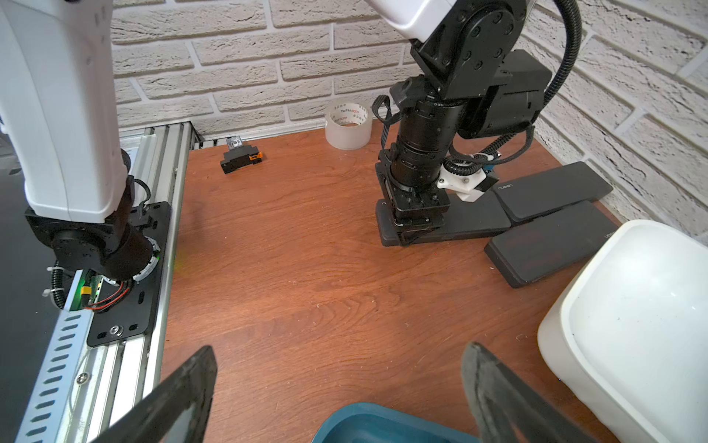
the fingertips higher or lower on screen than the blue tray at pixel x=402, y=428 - Higher.
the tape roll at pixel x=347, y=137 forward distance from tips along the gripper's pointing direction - 17.1 inches.
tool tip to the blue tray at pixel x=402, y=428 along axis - 2.2 inches.
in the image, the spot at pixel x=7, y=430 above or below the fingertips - Below.
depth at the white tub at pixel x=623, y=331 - 12.2 inches.
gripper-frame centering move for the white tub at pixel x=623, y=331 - Right by 13.8 inches and down by 6.7 inches.
